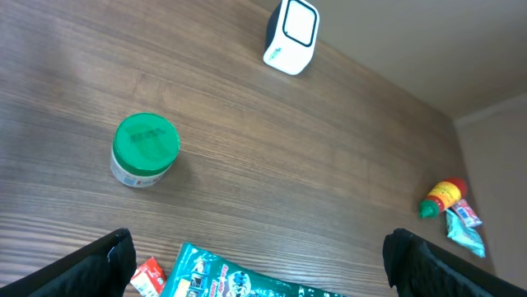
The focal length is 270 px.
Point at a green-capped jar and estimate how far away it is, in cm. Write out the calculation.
Location: (145, 148)
Endpoints: (116, 132), (169, 168)
Apparent span = √((169 - 116)² + (168 - 132)²) = 64 px
Physical span ≈ 6.3 cm
Distance from the camera = focal length × physical span / apparent span = 270 × 6.3 / 64 = 26.6 cm
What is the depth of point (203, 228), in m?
0.363
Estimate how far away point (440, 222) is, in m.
0.665
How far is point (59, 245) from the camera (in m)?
0.280
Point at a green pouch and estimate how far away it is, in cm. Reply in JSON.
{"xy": [206, 276], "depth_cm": 32.4}
